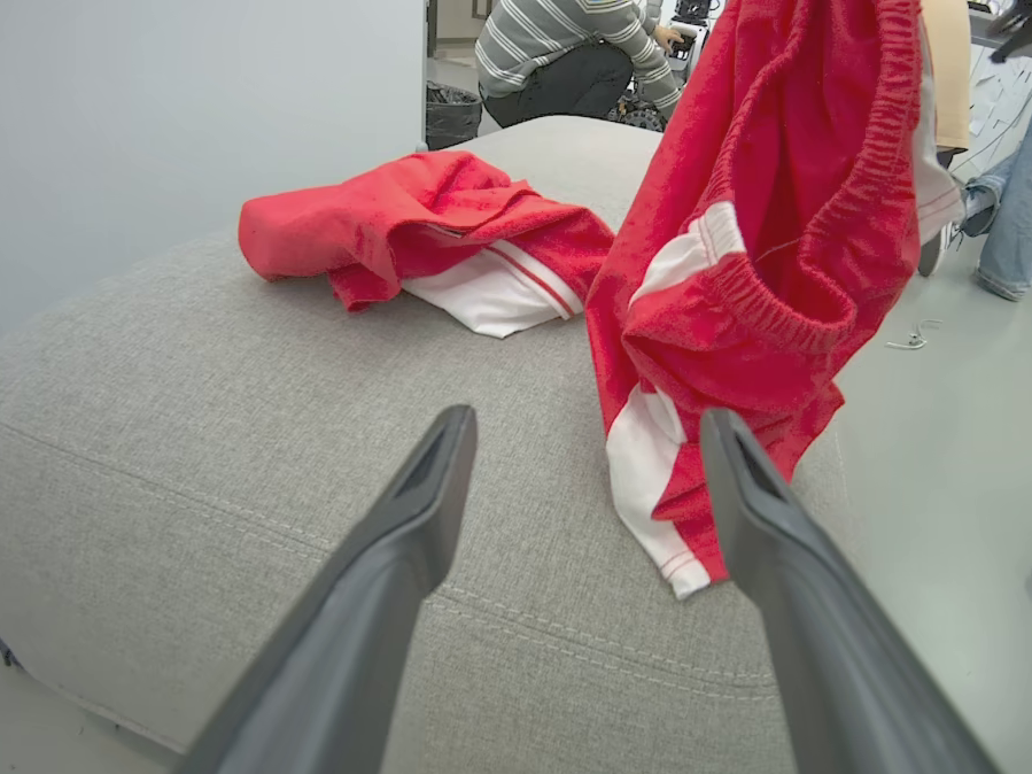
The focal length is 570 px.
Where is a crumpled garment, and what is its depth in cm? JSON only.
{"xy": [418, 223], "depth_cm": 28.9}
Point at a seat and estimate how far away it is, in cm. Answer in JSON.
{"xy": [183, 458], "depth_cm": 26.2}
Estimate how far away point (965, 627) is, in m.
0.666
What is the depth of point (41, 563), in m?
0.269
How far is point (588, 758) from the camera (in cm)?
22.5
